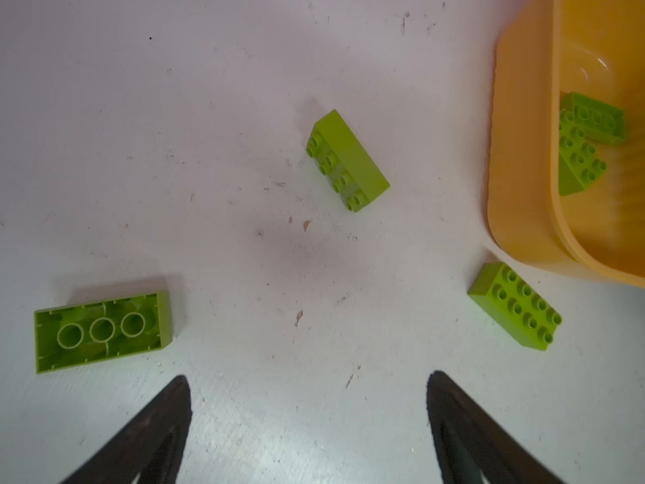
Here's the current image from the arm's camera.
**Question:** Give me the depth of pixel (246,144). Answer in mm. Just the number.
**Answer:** 201

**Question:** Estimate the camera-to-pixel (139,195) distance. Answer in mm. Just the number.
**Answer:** 178

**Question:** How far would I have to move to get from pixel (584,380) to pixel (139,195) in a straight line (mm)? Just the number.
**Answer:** 385

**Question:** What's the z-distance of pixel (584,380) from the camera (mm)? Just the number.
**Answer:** 249

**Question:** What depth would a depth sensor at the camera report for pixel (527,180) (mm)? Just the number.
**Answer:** 198

